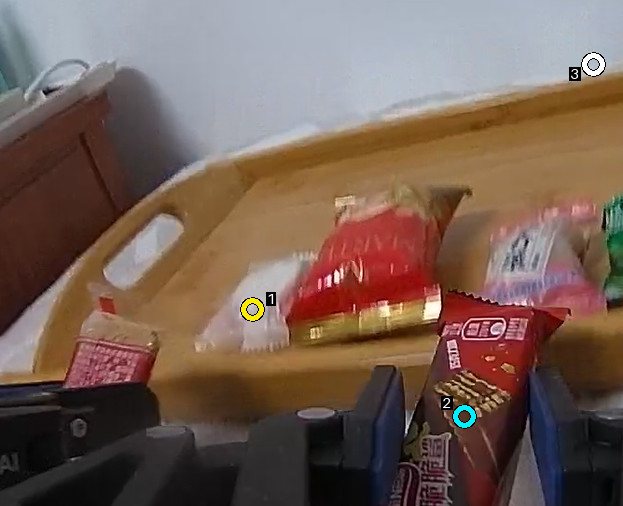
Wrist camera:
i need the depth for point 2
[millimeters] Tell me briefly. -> Estimated at 136 mm.
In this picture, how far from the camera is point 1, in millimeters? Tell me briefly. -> 291 mm or so.
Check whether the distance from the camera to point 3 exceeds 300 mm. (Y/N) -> Y.
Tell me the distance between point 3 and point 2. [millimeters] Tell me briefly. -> Roughly 553 mm.
